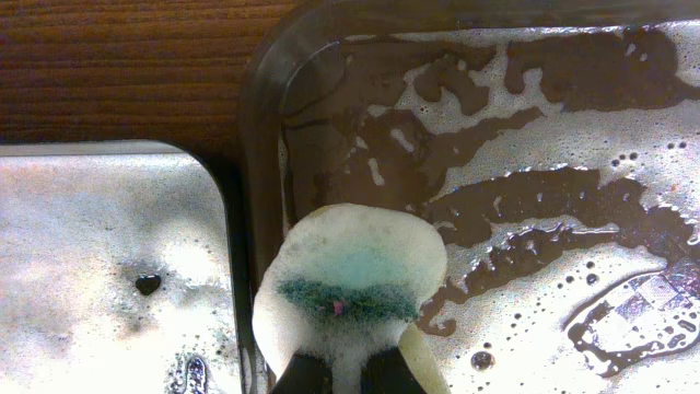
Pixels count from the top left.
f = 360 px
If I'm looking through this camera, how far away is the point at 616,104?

Somewhere near 0.143 m.

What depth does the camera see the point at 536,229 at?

The depth is 0.154 m.

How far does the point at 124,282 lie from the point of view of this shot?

0.170 m.

